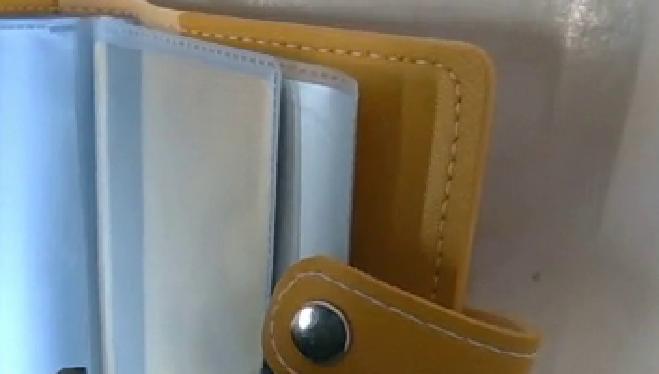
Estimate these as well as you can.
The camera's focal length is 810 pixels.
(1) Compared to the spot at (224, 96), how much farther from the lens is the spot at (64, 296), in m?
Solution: 0.032m.
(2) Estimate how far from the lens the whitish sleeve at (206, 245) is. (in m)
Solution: 0.159m.
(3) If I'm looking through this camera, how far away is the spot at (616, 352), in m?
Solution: 0.138m.
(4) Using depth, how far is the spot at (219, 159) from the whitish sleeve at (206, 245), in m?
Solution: 0.018m.
